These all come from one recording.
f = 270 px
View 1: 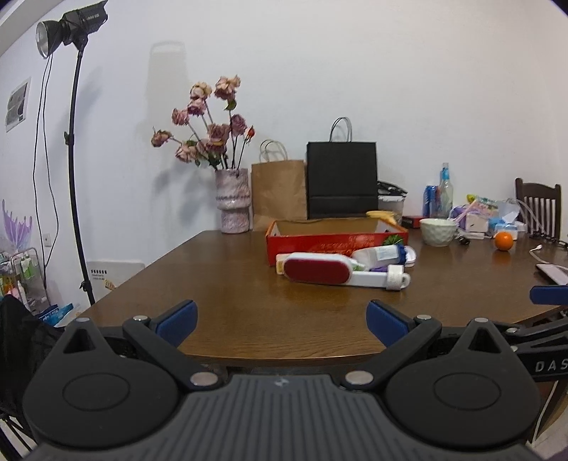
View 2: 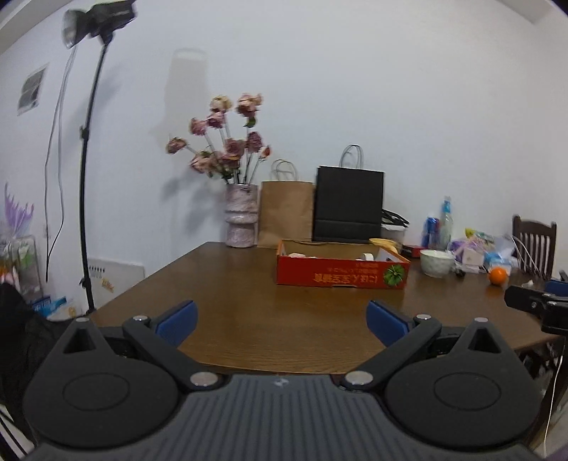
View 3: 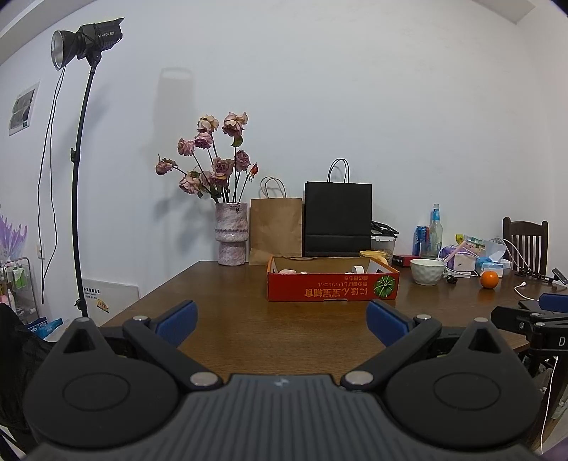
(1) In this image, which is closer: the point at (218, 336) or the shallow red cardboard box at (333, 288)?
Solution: point at (218, 336)
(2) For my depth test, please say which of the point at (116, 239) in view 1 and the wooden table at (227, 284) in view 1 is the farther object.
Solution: point at (116, 239) in view 1
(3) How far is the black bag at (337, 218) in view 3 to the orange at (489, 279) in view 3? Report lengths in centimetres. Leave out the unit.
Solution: 59.5
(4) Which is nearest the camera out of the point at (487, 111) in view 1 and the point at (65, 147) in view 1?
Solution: point at (487, 111) in view 1
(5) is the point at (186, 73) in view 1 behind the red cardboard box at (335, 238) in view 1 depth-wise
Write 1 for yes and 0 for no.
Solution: 1
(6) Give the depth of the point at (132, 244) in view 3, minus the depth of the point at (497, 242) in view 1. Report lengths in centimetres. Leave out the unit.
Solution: 52.8
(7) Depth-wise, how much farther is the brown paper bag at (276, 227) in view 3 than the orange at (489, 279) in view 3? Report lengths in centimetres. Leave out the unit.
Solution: 40.1
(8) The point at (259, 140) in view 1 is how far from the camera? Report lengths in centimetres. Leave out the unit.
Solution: 100.9
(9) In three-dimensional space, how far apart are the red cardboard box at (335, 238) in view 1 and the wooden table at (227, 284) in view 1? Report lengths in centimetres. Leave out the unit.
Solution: 24.9
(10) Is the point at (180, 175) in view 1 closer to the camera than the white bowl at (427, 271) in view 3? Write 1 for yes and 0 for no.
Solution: 0
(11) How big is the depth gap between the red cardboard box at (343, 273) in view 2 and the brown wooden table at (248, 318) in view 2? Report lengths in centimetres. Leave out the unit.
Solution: 16.7
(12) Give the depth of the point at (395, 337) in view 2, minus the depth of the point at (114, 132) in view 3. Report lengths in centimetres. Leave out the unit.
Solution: -95.9
